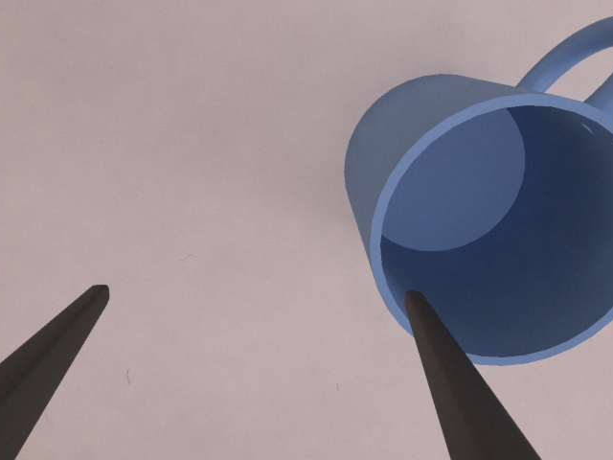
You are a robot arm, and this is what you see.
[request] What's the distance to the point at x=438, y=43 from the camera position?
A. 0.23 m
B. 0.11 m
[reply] A. 0.23 m
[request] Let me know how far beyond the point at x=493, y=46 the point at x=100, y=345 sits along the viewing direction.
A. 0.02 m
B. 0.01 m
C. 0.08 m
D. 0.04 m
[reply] D. 0.04 m
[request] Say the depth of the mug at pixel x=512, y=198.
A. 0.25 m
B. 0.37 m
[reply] A. 0.25 m
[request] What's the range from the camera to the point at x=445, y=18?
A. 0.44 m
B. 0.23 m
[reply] B. 0.23 m
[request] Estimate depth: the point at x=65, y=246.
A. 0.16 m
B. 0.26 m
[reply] B. 0.26 m
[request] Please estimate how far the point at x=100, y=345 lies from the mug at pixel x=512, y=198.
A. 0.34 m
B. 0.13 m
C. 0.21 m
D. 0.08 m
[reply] C. 0.21 m
